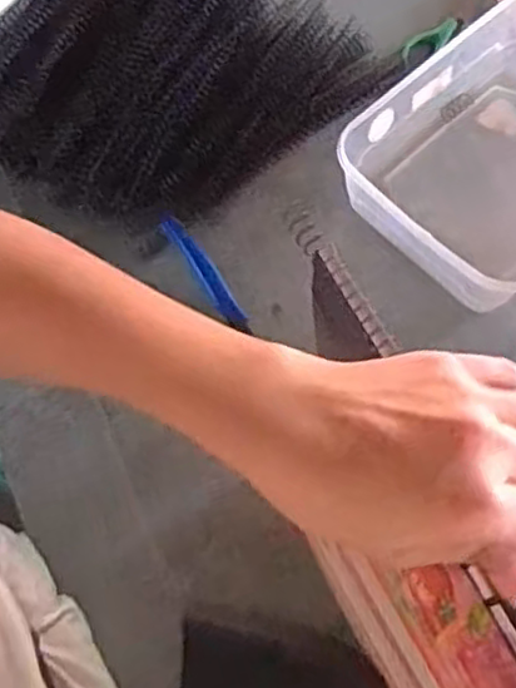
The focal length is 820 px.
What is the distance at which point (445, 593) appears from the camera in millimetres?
379

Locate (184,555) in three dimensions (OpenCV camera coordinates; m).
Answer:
(-0.043, 0.120, 0.510)

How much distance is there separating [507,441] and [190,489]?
0.900 ft

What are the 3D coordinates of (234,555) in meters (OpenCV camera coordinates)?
(-0.013, 0.119, 0.507)

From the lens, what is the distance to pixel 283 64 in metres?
0.611

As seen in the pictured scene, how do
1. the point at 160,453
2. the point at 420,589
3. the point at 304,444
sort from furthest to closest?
the point at 160,453 → the point at 420,589 → the point at 304,444

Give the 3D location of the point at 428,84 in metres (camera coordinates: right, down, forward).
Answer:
(0.125, -0.187, 0.572)

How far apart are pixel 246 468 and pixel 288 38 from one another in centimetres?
42.6

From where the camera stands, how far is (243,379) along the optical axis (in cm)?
30.1

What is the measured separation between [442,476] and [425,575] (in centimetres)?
12.2

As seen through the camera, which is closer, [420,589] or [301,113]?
[420,589]

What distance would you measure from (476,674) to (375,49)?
46.2 centimetres

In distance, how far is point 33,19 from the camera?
570 mm

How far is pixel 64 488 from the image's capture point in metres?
0.525

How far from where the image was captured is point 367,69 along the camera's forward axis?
0.632m

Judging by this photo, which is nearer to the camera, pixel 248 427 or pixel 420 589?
pixel 248 427

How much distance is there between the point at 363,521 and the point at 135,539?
0.255 meters

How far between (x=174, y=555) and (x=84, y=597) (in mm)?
55

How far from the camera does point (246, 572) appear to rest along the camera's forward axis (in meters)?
0.502

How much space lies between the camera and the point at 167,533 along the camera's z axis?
1.692 ft

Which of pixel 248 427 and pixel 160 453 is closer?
pixel 248 427

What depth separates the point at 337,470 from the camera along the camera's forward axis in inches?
11.36

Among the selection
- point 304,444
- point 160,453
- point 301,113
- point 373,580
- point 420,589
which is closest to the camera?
point 304,444
